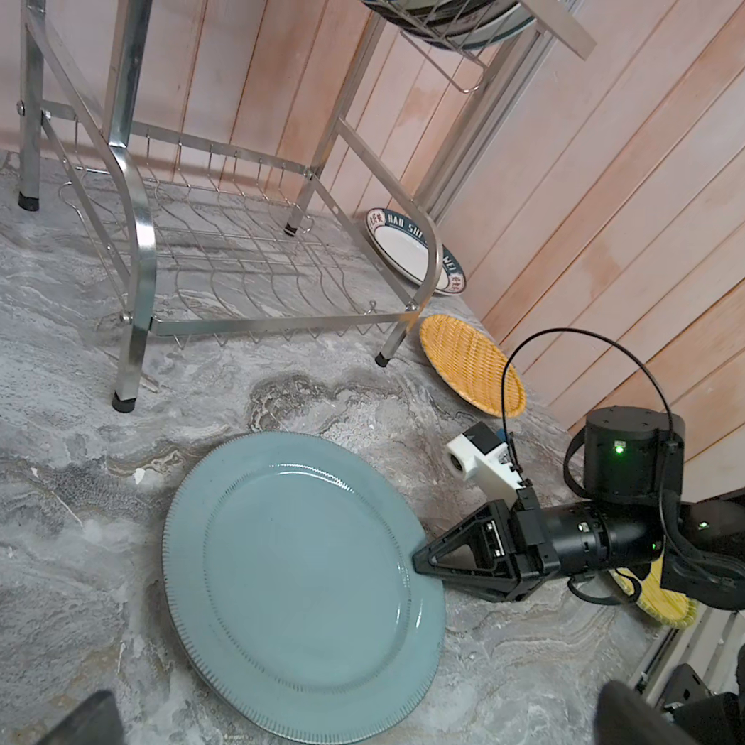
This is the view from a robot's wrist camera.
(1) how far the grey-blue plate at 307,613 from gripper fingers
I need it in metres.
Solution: 0.25
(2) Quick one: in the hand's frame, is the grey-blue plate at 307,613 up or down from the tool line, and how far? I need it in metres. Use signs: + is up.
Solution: -0.17
